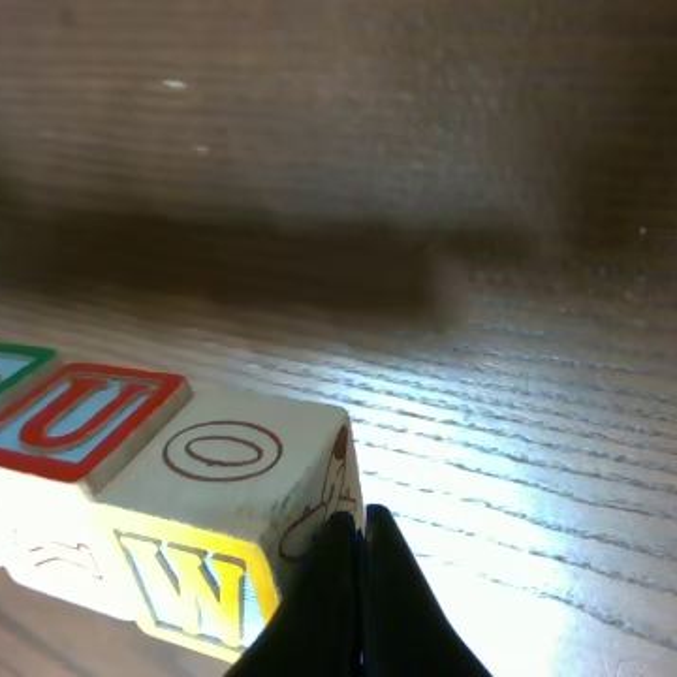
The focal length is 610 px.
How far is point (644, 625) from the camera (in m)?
0.144
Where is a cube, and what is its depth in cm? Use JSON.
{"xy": [217, 506], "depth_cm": 8.5}
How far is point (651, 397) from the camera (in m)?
0.132
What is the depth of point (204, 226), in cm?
16.1
